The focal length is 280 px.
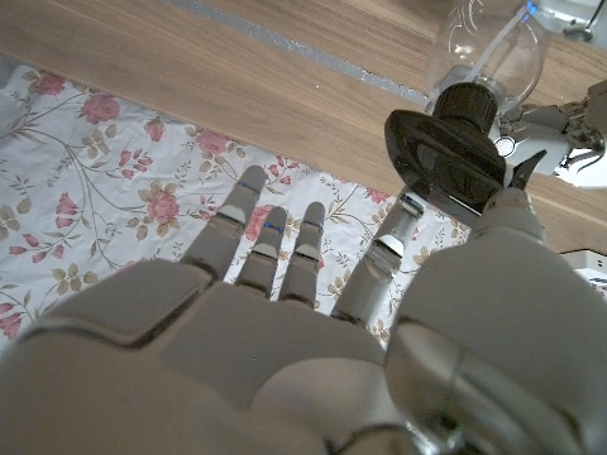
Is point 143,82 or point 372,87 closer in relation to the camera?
point 372,87

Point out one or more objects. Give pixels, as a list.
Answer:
- bottle (488, 57)

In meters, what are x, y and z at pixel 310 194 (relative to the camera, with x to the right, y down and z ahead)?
(0.017, -0.066, 0.610)

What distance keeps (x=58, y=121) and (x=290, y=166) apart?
42.0 centimetres

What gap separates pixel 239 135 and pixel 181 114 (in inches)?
4.30

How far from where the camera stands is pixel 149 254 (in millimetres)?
533

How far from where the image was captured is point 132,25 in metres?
0.403

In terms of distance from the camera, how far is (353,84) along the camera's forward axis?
38.9 centimetres

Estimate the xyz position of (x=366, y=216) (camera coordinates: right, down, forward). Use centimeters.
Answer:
(14.3, -2.1, 62.6)

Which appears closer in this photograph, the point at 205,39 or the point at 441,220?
the point at 205,39

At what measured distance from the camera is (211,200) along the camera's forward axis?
0.574 metres

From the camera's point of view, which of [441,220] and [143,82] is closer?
[143,82]

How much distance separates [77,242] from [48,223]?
0.167 feet

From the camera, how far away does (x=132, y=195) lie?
54.9cm

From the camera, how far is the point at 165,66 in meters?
0.454

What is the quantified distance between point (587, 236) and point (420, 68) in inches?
22.96

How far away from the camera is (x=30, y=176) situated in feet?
1.682

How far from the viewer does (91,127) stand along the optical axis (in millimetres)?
555
